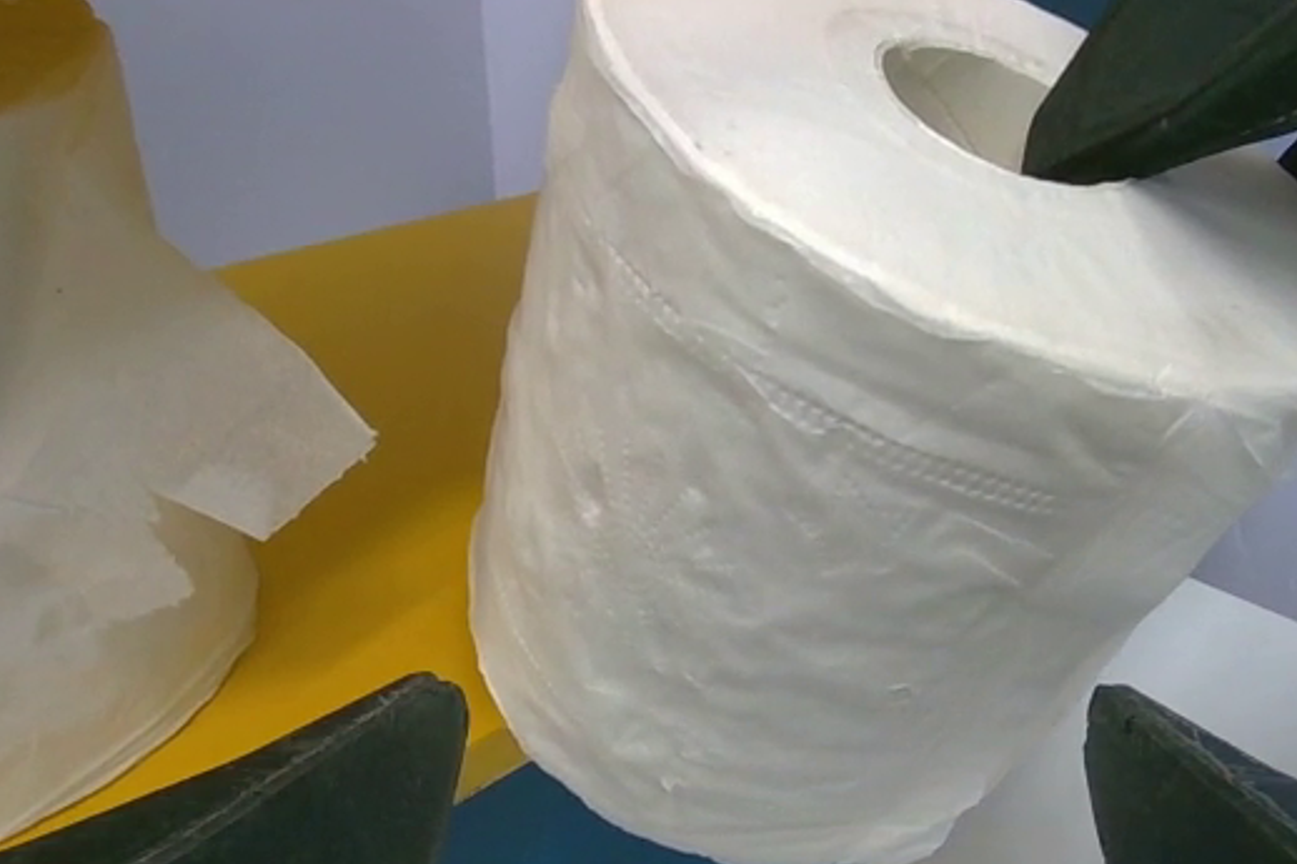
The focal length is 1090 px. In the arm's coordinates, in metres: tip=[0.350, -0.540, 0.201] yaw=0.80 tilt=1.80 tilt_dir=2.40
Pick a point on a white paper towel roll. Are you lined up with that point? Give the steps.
White paper towel roll: at (910, 384)
Going straight down, the gripper lands at: (768, 702)
Offset right in the picture: about 0.009 m
Offset up in the picture: about -0.015 m (measured in the arm's xy plane; from this camera angle, the point appears above the landing spot)
Picture right, in the arm's axes = (cos(yaw), sin(yaw)) = (cos(0.80), sin(0.80)) = (0.697, 0.717)
Picture up, in the arm's axes = (-sin(yaw), cos(yaw)) = (-0.717, 0.697)
Move = offset right * picture right + offset up * picture up = 0.009 * (0.697, 0.717) + (-0.015) * (-0.717, 0.697) = (0.017, -0.004) m
New position = tip + move = (0.350, -0.540) + (0.017, -0.004) = (0.367, -0.544) m
Distance to move = sqrt(0.017^2 + (-0.004)^2) = 0.017 m
Lined up (within 0.02 m)? 0.017 < 0.02, so yes
